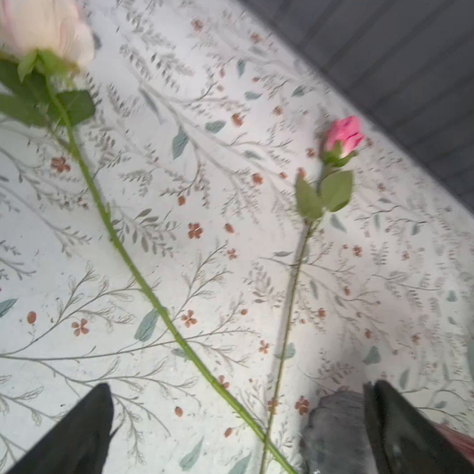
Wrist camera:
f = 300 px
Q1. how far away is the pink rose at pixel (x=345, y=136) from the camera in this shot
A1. That's 0.394 meters.

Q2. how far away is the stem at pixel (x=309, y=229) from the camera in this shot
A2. That's 0.365 meters.

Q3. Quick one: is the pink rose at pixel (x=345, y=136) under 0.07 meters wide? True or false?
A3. true

